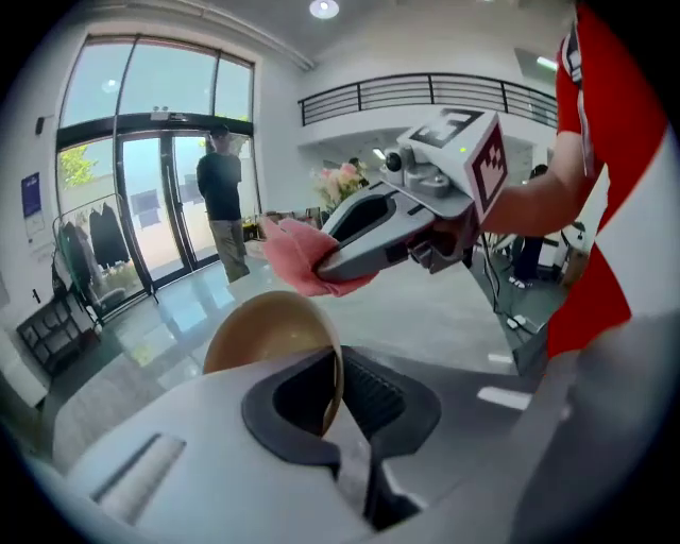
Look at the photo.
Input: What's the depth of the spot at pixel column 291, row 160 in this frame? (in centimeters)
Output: 351.1 centimeters
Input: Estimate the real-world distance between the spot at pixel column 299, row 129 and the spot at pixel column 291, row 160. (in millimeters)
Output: 970 millimeters
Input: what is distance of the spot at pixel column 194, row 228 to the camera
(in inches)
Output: 88.7 inches
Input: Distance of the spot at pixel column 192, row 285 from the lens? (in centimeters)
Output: 195.7 centimeters
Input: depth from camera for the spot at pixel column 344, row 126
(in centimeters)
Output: 295.4 centimeters
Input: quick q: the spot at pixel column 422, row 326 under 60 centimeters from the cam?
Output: yes
